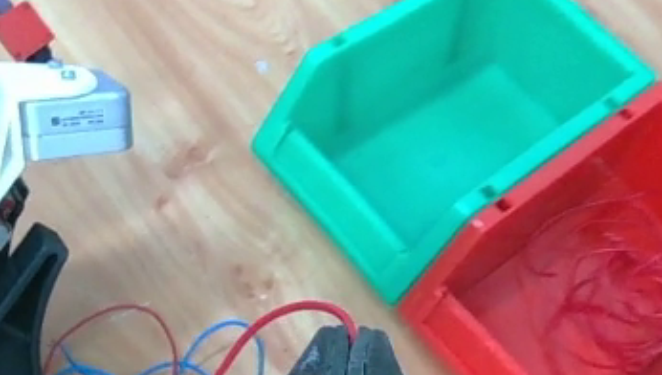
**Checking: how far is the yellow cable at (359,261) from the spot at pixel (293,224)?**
Not in frame

**At which pixel can you see the green bin, and how far away, in centimeters?**
(349,142), 48.9 cm

**What's the depth to the red bin at (483,333)?**
Around 38.5 cm

